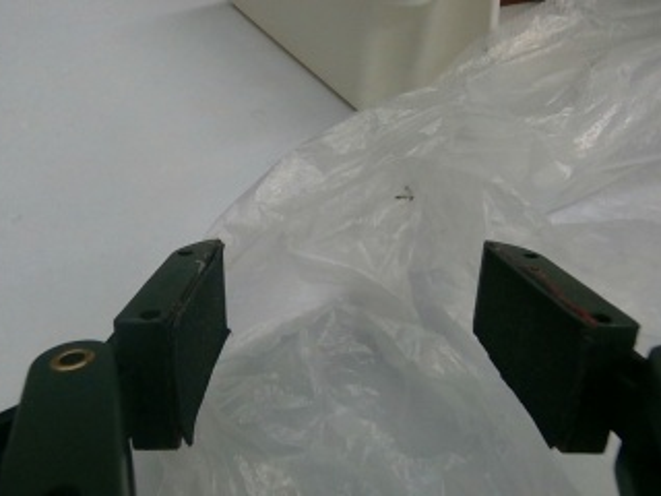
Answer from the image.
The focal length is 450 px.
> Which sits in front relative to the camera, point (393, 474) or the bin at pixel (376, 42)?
point (393, 474)
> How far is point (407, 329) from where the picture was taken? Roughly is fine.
around 0.12 metres
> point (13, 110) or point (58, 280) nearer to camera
point (58, 280)
